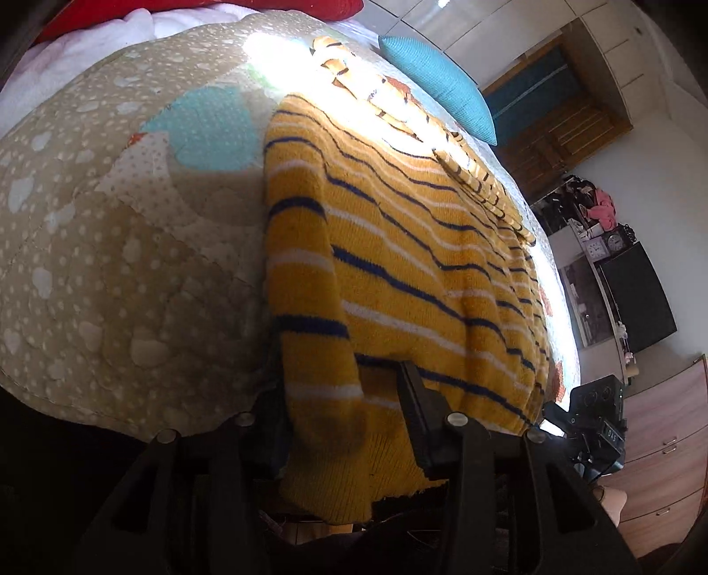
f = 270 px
**Question:** The yellow striped sweater near (398, 265) — depth in inches? Roughly is fine.
**Answer:** 5

**Question:** Any blue pillow in view?
**Answer:** Yes

